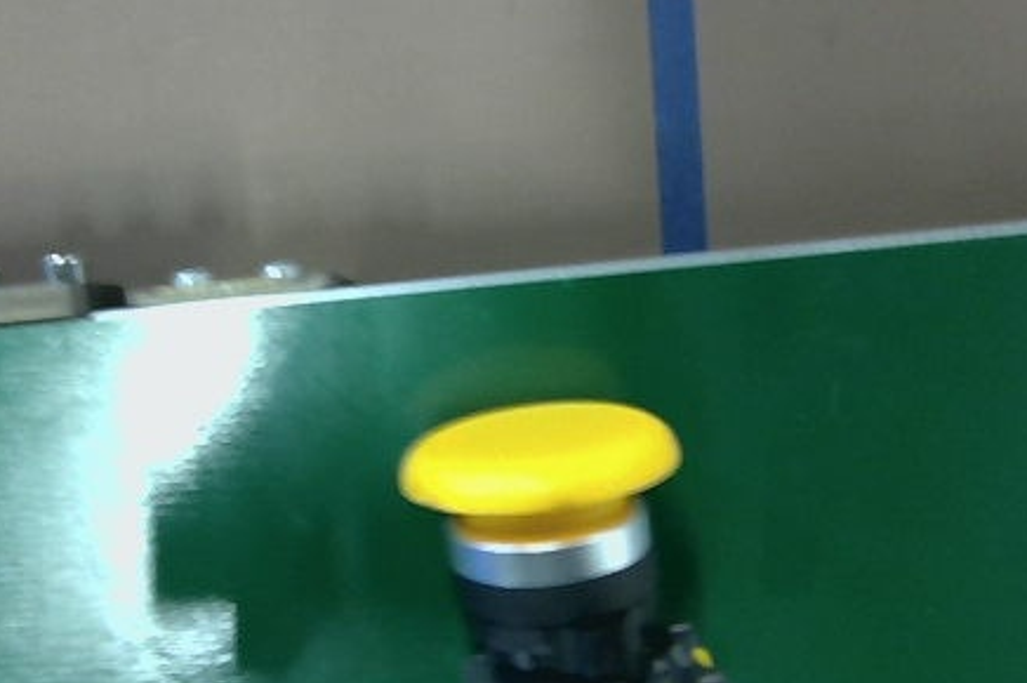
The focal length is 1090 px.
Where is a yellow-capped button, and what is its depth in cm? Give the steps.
Pixel: (559, 458)
Edges: (402, 469), (679, 449)
Size in the image = √((679 − 402)² + (469 − 449)²) = 278 px
Physical size ≈ 4.4 cm
Distance from the camera = focal length × physical size / size in the image = 1090 × 4.4 / 278 = 17.3 cm
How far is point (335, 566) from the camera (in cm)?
17.9
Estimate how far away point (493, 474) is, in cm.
16.7
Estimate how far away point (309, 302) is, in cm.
17.6
